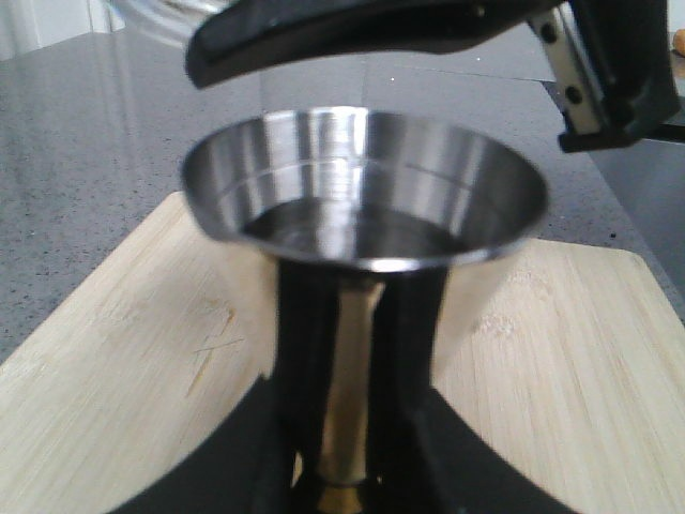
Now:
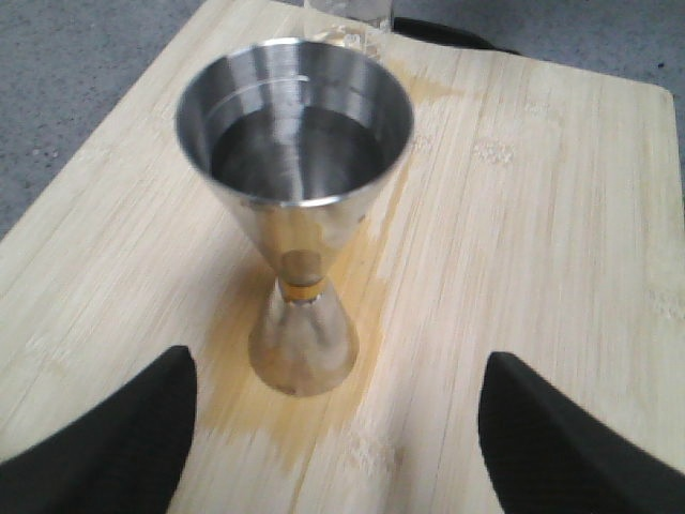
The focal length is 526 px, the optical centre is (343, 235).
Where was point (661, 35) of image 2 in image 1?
[602, 211]
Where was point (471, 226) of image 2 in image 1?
[495, 410]
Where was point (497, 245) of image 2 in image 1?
[532, 431]
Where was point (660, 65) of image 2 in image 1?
[612, 236]
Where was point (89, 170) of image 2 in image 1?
[13, 389]
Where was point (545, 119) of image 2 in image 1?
[532, 288]
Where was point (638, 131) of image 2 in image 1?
[626, 293]
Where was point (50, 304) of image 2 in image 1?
out of view
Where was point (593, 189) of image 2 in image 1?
[609, 354]
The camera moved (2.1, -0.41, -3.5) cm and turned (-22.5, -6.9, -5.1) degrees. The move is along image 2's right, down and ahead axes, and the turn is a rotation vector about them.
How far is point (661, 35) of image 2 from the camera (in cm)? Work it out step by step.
In image 1: (602, 211)
Lens distortion: small
With the camera's turn undone = (602, 211) rotated by (22.5, 6.9, 5.1) degrees = (729, 10)
Parallax in x = 729 - 661 = 68 px
Pixels from centre = 729 - 343 = 386 px
Depth = (focal length × move right - pixels from centre × move ahead) / parallax = (526 × 2.1 - 386 × (-3.5)) / 68 = (1104.6 - (-1351)) / 68 = 2455.6 / 68 = 36.1 cm
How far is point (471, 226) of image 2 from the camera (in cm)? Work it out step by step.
In image 1: (495, 410)
Lens distortion: small
With the camera's turn undone = (495, 410) rotated by (22.5, 6.9, 5.1) degrees = (549, 215)
Parallax in x = 549 - 471 = 78 px
Pixels from centre = 549 - 343 = 206 px
Depth = (focal length × move right - pixels from centre × move ahead) / parallax = (526 × 2.1 - 206 × (-3.5)) / 78 = (1104.6 - (-721)) / 78 = 1825.6 / 78 = 23.4 cm
